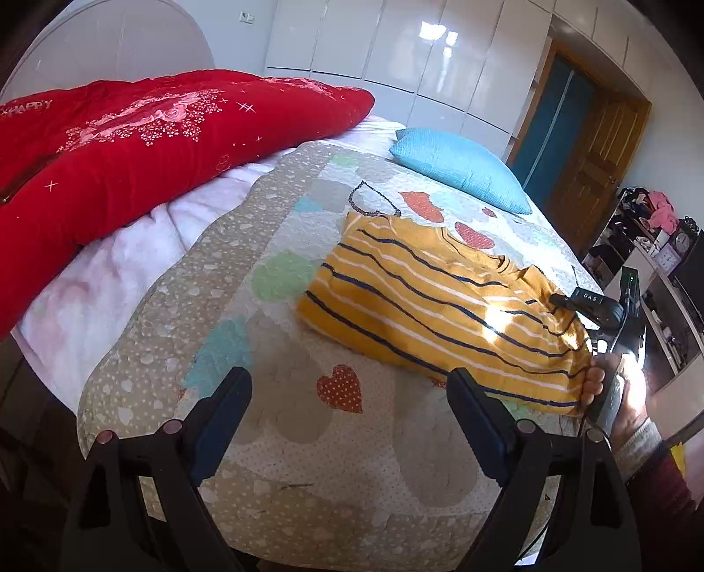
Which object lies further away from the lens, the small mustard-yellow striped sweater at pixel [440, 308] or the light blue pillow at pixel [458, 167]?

light blue pillow

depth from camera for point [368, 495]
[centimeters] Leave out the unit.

16

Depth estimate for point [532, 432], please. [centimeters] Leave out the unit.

6

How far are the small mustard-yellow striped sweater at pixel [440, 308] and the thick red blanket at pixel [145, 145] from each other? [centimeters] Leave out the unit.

45

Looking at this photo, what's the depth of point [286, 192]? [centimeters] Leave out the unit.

43

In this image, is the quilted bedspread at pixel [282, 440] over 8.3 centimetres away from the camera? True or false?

True

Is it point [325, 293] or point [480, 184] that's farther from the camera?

point [480, 184]

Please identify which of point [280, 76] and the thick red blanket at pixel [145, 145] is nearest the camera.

thick red blanket at pixel [145, 145]

